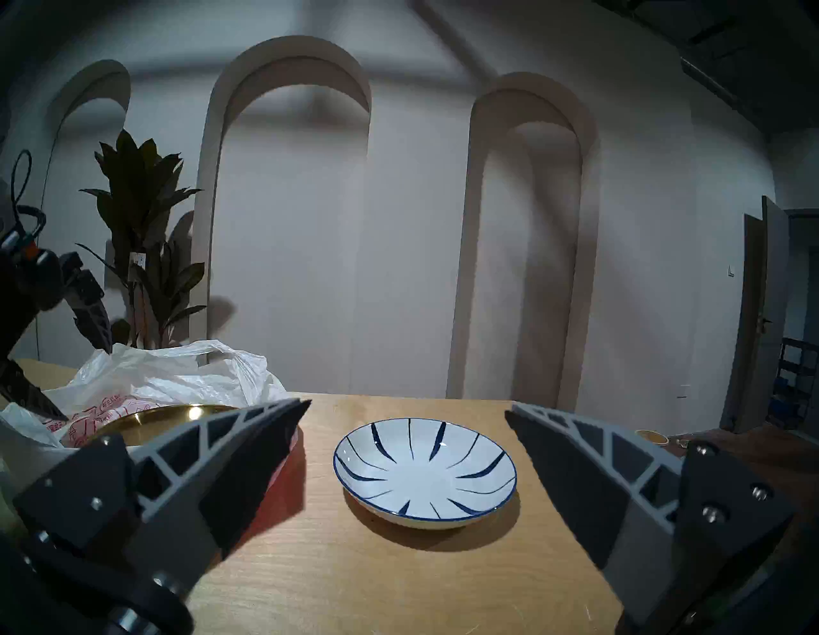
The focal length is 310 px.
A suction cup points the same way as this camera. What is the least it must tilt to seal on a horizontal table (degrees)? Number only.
84
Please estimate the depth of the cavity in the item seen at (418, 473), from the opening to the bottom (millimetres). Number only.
32
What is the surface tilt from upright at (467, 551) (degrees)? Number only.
90
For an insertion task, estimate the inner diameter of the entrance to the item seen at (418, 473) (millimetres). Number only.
197
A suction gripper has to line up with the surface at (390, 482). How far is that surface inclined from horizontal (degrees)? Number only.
3
